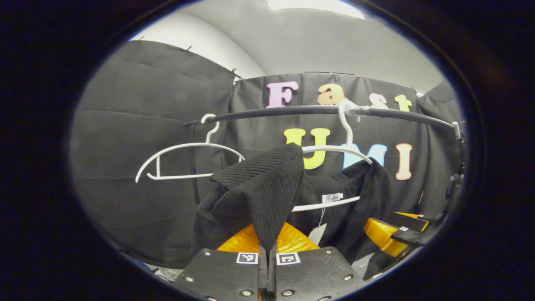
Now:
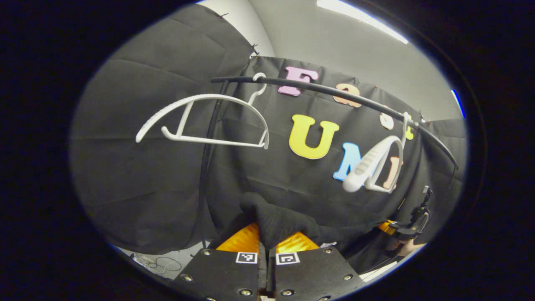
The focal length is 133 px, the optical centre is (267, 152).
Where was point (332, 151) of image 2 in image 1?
[330, 156]
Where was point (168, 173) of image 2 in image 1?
[184, 201]
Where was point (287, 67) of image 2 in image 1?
[268, 85]
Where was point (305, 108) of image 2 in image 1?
[294, 120]
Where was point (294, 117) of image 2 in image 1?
[285, 132]
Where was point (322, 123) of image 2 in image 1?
[312, 131]
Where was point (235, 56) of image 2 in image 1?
[218, 86]
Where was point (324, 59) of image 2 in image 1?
[309, 63]
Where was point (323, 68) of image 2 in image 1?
[301, 76]
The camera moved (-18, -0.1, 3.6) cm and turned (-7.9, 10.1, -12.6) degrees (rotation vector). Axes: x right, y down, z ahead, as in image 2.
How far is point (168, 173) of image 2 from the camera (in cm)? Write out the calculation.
Same point in image 1: (184, 201)
Lens distortion: too large to triangulate
Depth ≈ 62.2 cm
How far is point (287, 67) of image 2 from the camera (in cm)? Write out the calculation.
Same point in image 1: (268, 85)
Lens distortion: too large to triangulate
Depth ≈ 94.2 cm
